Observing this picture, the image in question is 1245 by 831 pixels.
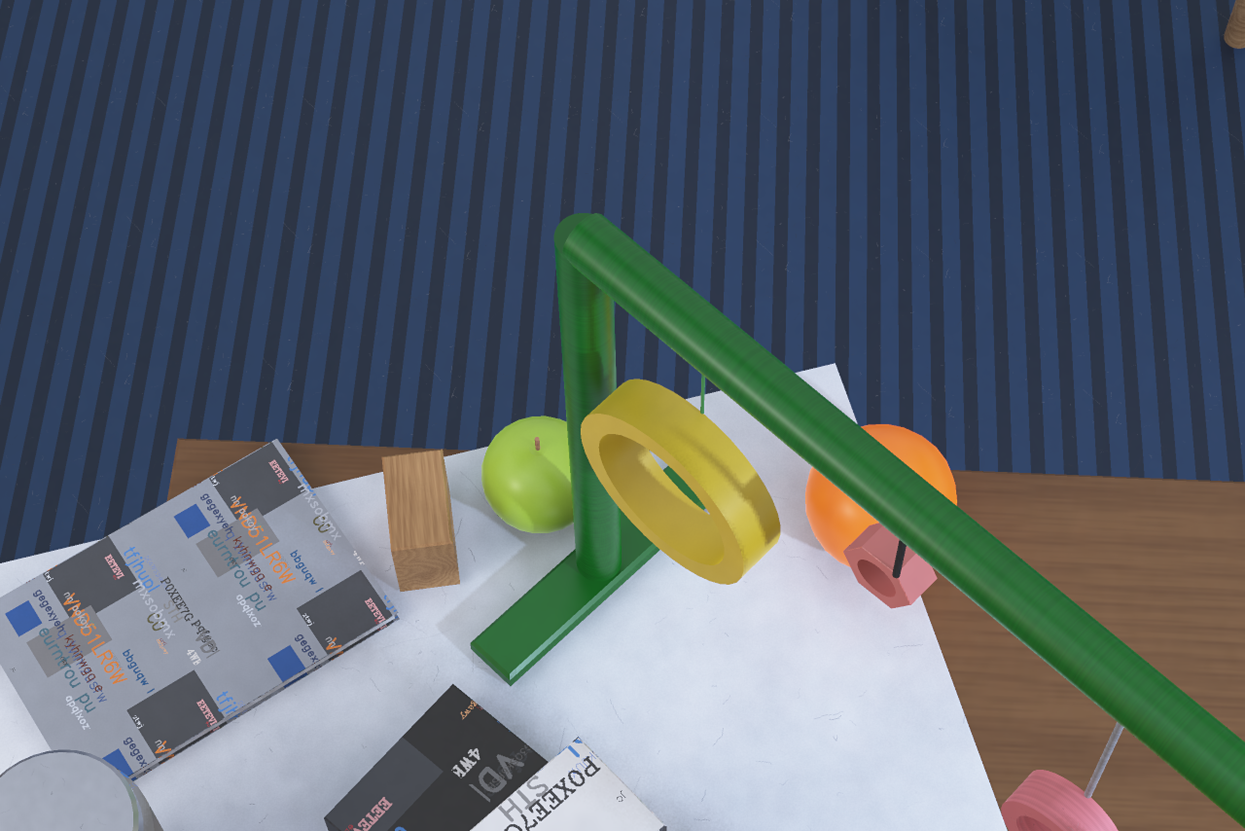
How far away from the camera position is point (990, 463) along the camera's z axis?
6.969 feet

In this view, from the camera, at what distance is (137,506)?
2.113m

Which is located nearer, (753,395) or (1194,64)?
(753,395)

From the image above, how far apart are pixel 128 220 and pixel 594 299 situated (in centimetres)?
140.1

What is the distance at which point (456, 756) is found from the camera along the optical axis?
3.734 ft

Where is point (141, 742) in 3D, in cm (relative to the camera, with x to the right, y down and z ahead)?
(-24.6, 16.7, 116.5)

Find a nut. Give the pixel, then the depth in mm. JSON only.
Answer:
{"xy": [879, 566], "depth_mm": 937}

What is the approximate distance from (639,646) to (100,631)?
0.283 metres

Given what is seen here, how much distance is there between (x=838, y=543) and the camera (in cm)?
117.6

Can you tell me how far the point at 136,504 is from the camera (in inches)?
83.24

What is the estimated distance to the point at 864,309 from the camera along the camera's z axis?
2.210m

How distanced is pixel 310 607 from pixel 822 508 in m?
0.274

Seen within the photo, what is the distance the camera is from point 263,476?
1.241m

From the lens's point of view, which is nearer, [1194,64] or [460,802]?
[460,802]

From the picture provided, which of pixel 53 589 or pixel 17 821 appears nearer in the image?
pixel 17 821

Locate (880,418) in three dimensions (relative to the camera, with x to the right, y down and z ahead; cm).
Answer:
(24.3, 0.3, 214.9)

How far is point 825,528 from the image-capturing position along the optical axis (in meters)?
1.179

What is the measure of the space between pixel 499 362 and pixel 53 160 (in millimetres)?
519
